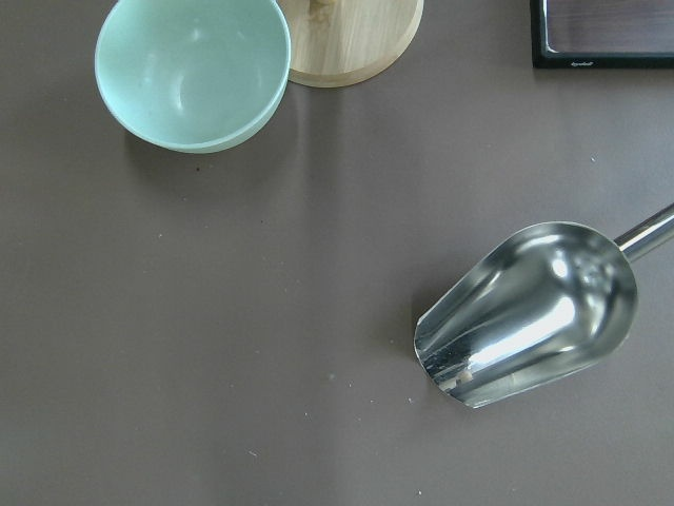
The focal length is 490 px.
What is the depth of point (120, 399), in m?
0.358
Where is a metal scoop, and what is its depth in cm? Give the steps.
Position in the image: (528, 315)
Opposite edges: (526, 228), (578, 371)
Apparent span = √((578 - 526)² + (371 - 228)²) = 152 px
Real span ≈ 10.4 cm
Distance = focal length × real span / apparent span = 490 × 10.4 / 152 = 33.5 cm
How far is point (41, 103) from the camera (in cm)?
39.2
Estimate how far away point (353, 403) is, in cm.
35.2
